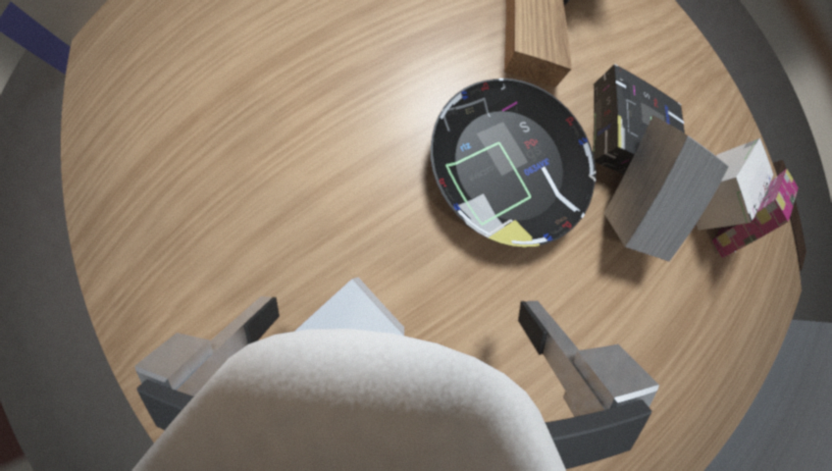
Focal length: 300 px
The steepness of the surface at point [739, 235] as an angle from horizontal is 90°.
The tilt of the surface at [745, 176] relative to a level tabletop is 1°.
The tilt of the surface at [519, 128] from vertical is 90°.
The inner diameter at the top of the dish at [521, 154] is 10.0cm.
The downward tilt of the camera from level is 84°.
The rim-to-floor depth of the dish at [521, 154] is 1.5cm.
